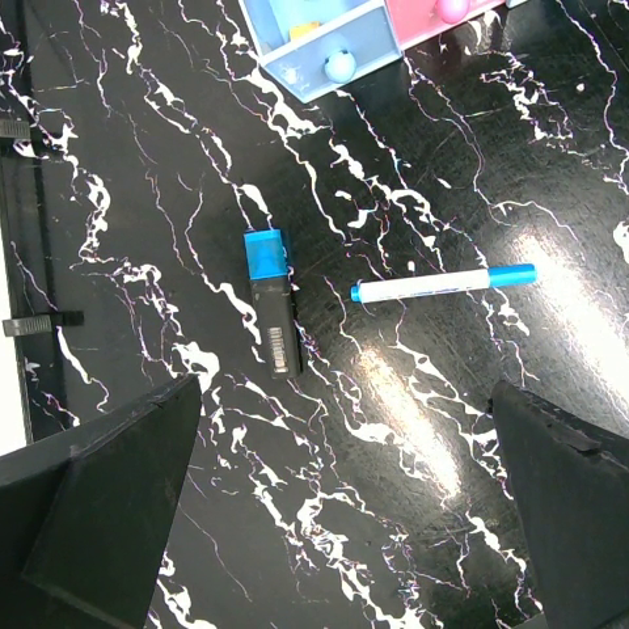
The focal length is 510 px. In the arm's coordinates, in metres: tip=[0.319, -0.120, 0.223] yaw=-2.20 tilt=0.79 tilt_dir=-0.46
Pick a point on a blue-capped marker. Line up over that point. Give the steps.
Blue-capped marker: at (506, 275)
Where the gripper would land: (401, 320)
Offset right in the image: about 0.070 m
Offset up in the image: about 0.033 m
Image right, in the arm's axes = (cos(yaw), sin(yaw)) = (cos(-2.20), sin(-2.20)) = (-0.589, -0.808)
Image up, in the arm's axes = (-sin(yaw), cos(yaw)) = (0.808, -0.589)
Move = offset right * image right + offset up * image up = 0.070 * (-0.589, -0.808) + 0.033 * (0.808, -0.589) = (-0.015, -0.076) m
Target = tip + move = (0.319, -0.120) + (-0.015, -0.076) = (0.304, -0.196) m
Distance to move = sqrt((-0.015)^2 + (-0.076)^2) = 0.077 m
Lined up before moving (within 0.02 m)? 0.077 >= 0.02, so no
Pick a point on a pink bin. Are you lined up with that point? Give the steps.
Pink bin: at (417, 20)
Where the gripper would land: (401, 320)
Offset right in the image: about 0.008 m
Offset up in the image: about 0.198 m
Image right, in the arm's axes = (cos(yaw), sin(yaw)) = (cos(-2.20), sin(-2.20)) = (-0.589, -0.808)
Image up, in the arm's axes = (-sin(yaw), cos(yaw)) = (0.808, -0.589)
Move = offset right * image right + offset up * image up = 0.008 * (-0.589, -0.808) + 0.198 * (0.808, -0.589) = (0.155, -0.123) m
Target = tip + move = (0.319, -0.120) + (0.155, -0.123) = (0.474, -0.243) m
Distance to move = sqrt(0.155^2 + (-0.123)^2) = 0.198 m
Lined up (within 0.02 m)? 0.198 >= 0.02, so no
